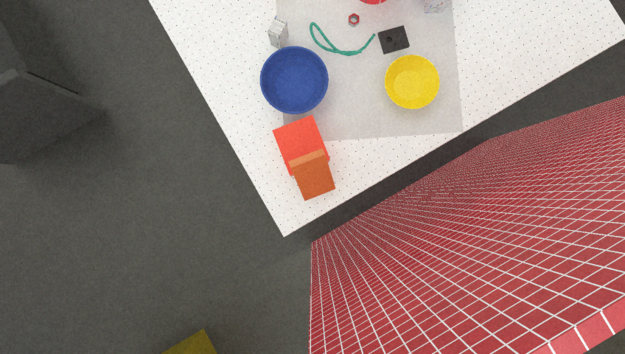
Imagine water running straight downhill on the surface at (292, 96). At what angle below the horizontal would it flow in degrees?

0 deg

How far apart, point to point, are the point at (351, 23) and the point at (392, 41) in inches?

4.2 in

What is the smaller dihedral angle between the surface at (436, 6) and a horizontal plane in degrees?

90 deg

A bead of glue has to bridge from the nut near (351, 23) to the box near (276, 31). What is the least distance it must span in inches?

5.8 in

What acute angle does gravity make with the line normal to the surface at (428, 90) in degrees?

44 deg

